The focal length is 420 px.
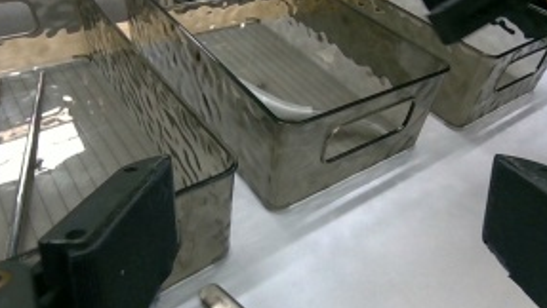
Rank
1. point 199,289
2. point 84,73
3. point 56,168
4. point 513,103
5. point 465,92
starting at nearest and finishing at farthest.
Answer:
point 199,289, point 56,168, point 465,92, point 84,73, point 513,103

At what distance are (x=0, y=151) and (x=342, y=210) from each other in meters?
0.237

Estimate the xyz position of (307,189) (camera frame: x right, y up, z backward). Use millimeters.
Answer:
(24, -24, -280)

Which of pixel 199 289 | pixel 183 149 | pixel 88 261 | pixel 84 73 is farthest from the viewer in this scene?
pixel 84 73

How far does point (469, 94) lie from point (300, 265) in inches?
8.37

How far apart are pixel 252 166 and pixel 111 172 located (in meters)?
0.097

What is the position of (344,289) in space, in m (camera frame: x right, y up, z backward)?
(0.041, -0.079, -0.240)

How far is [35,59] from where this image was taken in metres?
0.367

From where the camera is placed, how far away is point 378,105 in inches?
10.33

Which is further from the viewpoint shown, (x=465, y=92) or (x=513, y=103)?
(x=513, y=103)

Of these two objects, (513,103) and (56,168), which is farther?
(513,103)

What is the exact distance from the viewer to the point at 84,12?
344mm

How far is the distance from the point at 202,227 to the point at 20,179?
142 mm

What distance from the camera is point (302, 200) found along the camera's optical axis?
28.4cm

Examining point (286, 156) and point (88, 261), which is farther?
point (286, 156)

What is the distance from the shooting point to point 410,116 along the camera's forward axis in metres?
0.300

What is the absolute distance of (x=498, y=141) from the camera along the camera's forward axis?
35.7cm

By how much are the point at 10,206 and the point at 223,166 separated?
0.475 feet

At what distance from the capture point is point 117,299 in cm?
7.1

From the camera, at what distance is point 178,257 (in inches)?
8.46

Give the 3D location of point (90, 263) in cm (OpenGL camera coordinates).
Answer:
(-2.7, -1.6, -6.4)

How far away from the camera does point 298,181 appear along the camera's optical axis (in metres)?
0.267

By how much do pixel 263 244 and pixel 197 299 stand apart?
5.2cm
